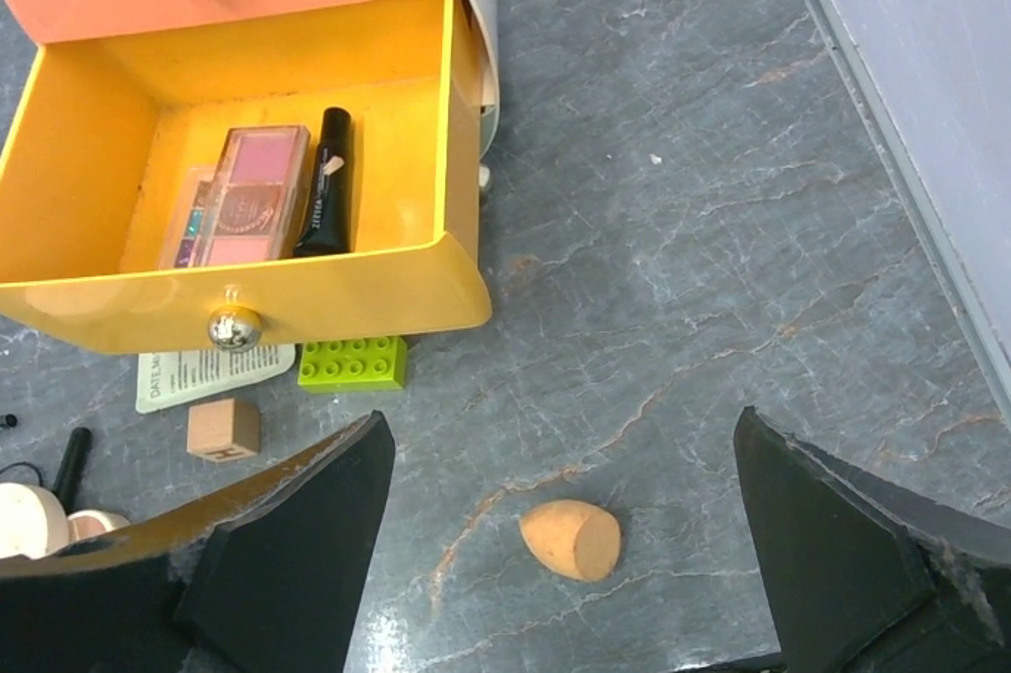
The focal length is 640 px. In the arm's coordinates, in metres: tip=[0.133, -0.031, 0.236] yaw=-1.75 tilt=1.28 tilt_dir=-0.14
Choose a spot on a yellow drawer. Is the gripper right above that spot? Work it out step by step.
Yellow drawer: at (136, 99)
Where the gripper would land: (617, 535)
Error right in the image ≈ -0.267 m
Error up in the image ≈ 0.236 m
Image right, in the arm's axes = (cos(yaw), sin(yaw)) = (cos(-1.75), sin(-1.75)) = (-0.178, -0.984)
Image up, in the arm's axes = (-sin(yaw), cos(yaw)) = (0.984, -0.178)
Move = error right × image right + error up × image up = -0.267 × (-0.178, -0.984) + 0.236 × (0.984, -0.178) = (0.280, 0.221) m
New position = tip + move = (0.133, -0.031) + (0.280, 0.221) = (0.413, 0.190) m
Length of the move = √(0.280² + 0.221²) = 0.357 m
Lined up (within 0.02 m)? 0.357 ≥ 0.02, so no
